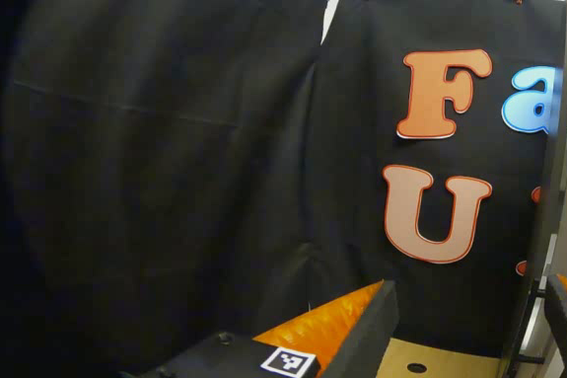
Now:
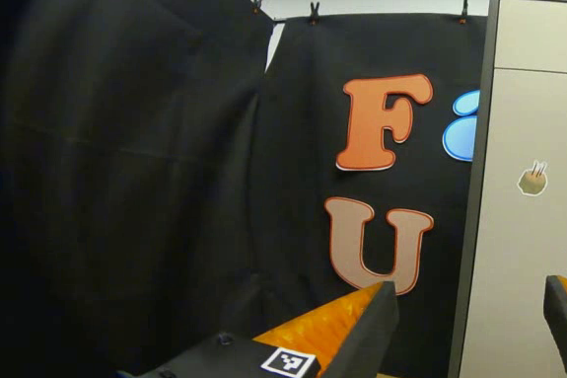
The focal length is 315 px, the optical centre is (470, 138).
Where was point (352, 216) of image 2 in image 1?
[411, 183]
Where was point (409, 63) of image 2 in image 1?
[468, 39]
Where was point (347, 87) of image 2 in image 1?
[408, 59]
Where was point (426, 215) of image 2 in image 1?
[485, 182]
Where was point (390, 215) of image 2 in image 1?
[450, 182]
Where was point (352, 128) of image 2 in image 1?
[413, 98]
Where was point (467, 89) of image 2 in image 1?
[526, 65]
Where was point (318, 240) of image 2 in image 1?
[372, 207]
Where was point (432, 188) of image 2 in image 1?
[490, 156]
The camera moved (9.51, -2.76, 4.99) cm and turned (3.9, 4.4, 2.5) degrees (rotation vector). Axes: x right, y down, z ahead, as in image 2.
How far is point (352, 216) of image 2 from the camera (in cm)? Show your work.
In image 1: (411, 183)
Lens distortion: too large to triangulate
Depth ≈ 79.9 cm
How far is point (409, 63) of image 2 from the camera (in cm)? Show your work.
In image 1: (468, 39)
Lens distortion: too large to triangulate
Depth ≈ 91.9 cm
